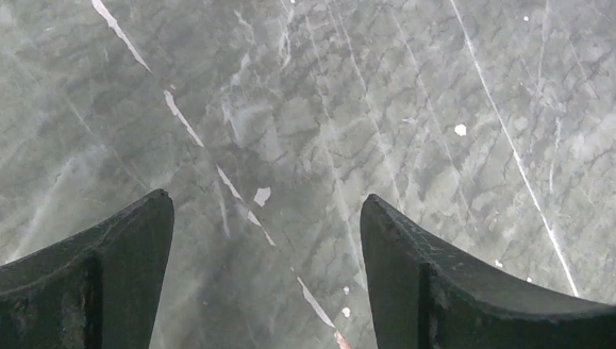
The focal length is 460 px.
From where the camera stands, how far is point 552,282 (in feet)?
0.761

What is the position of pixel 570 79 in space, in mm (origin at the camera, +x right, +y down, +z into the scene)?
(156, -57, 276)

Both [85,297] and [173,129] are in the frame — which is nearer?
[85,297]

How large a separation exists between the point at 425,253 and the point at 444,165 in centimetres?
14.5

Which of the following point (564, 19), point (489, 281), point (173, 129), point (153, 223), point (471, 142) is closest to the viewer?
point (489, 281)

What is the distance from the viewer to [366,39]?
24.0 centimetres

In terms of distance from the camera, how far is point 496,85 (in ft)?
0.846

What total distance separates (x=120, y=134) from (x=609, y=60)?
0.292m

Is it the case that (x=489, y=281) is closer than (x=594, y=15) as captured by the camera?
Yes

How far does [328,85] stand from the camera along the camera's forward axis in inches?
8.86

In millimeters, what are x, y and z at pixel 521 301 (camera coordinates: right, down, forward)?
(31, 18, 69)

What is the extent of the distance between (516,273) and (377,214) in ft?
0.430

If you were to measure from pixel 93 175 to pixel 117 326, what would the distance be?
0.098m

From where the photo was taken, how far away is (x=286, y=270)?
0.637ft

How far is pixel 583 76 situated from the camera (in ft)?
0.920

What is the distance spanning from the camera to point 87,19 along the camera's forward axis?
7.78 inches

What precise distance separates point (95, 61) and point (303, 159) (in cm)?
10.2

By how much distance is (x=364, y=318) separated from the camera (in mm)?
199

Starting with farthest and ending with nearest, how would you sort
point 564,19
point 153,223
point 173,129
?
point 564,19 → point 173,129 → point 153,223

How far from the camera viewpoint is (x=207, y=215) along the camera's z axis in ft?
0.625

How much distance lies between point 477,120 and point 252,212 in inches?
5.18

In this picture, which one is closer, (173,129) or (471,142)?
(173,129)

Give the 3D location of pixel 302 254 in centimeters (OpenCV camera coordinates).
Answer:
(-0.3, 3.4, 19.8)
